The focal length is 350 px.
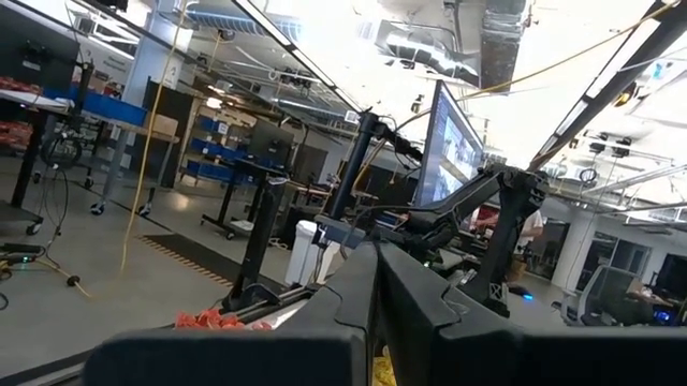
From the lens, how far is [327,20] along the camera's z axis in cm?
391.0

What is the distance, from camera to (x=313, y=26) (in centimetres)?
391.8

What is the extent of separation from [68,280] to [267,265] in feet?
6.019

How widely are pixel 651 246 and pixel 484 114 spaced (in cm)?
281.7

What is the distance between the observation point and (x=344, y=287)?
0.074 m

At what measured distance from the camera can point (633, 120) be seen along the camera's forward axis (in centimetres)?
422.3

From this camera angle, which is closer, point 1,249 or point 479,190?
point 479,190

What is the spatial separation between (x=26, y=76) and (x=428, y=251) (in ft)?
10.682

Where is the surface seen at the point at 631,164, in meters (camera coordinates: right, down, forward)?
(3.870, -0.435, 4.670)

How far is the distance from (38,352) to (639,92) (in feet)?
17.614

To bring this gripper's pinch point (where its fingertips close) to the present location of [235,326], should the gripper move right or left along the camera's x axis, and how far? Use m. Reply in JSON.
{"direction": "left", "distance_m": 0.159}

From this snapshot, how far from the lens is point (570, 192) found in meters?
4.920

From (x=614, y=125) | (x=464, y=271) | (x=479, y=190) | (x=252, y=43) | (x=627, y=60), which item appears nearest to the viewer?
(x=479, y=190)

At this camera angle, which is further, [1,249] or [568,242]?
[568,242]

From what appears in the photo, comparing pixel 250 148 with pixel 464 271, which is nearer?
pixel 464 271

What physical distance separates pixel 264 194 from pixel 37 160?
7.045ft

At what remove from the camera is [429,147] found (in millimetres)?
1036

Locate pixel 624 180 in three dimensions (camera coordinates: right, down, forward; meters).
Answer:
(3.783, -0.217, 4.690)

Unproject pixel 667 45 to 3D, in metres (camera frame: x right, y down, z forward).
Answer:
(1.814, -0.856, 1.954)

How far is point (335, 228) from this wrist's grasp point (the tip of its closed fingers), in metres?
1.056

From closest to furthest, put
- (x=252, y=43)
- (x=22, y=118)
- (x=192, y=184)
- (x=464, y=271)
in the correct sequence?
(x=464, y=271), (x=22, y=118), (x=252, y=43), (x=192, y=184)

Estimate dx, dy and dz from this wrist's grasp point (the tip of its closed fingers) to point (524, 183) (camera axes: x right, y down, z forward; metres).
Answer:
(0.318, -0.042, 0.530)

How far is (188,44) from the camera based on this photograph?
5.397m

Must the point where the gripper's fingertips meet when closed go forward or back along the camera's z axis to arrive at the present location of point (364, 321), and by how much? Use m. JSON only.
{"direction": "back", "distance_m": 0.049}

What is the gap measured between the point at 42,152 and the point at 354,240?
3139mm

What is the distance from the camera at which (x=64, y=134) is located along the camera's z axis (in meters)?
2.876

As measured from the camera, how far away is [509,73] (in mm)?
3707
